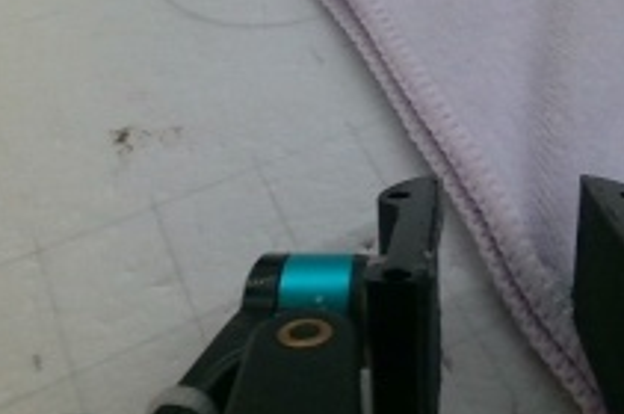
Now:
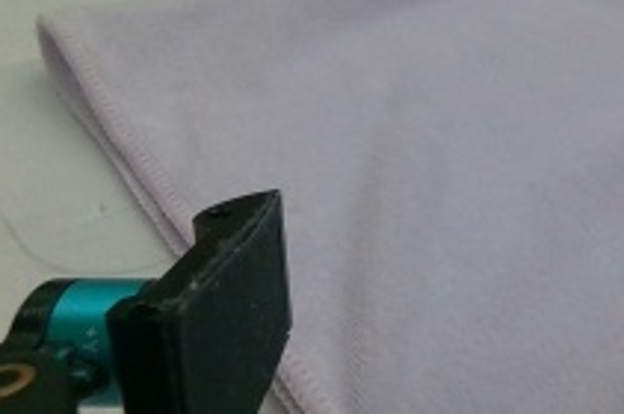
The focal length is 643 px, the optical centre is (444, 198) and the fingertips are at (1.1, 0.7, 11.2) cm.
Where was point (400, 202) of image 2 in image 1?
out of view
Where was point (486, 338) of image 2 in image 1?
out of view
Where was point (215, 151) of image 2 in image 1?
out of view
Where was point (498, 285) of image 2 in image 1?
out of view
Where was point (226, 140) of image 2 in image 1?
out of view
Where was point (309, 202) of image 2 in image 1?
out of view
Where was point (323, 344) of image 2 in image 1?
[503, 127]
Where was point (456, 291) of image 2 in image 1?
out of view
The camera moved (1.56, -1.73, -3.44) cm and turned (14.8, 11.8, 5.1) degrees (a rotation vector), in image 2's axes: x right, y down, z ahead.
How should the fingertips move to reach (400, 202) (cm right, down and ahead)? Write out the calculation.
In image 1: out of view, so can't triangulate
Depth by eye: about 20.6 cm
Right of the camera = (x - centre x) * depth / focal length = (400 - 444) * 20.6 / 643 = -1.4 cm
Down from the camera = (y - centre y) * depth / focal length = (202 - 198) * 20.6 / 643 = 0.1 cm
From the fingertips = (right, down, depth) - fingertips = (-1.4, 0.1, 20.6) - (1.1, 0.7, 11.2) = (-2.5, -0.6, 9.4) cm
Would closing now pinch that exact spot? no
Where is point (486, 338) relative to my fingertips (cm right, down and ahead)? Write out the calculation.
In image 1: out of view, so can't triangulate
Depth by eye: about 17.2 cm
Right of the camera = (x - centre x) * depth / focal length = (486 - 444) * 17.2 / 643 = 1.1 cm
Down from the camera = (y - centre y) * depth / focal length = (338 - 198) * 17.2 / 643 = 3.7 cm
From the fingertips = (right, down, depth) - fingertips = (1.1, 3.7, 17.2) - (1.1, 0.7, 11.2) = (0.0, 3.0, 6.0) cm
Would closing now pinch that exact spot? no
